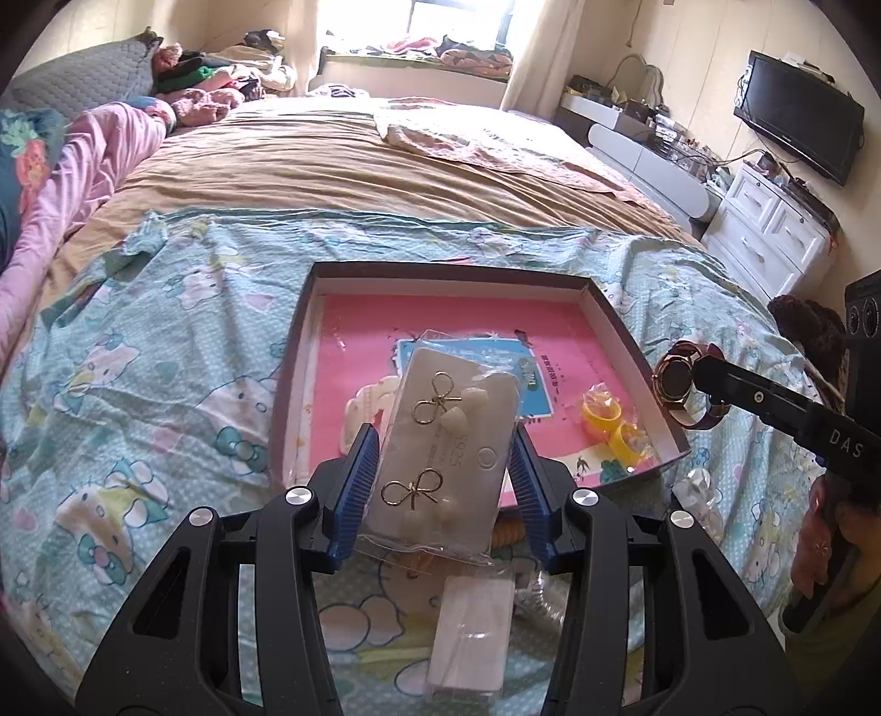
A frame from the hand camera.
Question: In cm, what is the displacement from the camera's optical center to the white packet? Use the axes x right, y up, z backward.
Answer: (1.7, -14.7, -13.5)

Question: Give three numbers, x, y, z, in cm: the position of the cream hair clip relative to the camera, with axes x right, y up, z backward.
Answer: (-4.8, -3.8, -21.0)

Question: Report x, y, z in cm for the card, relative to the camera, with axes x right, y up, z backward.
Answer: (0.3, -2.8, -10.2)

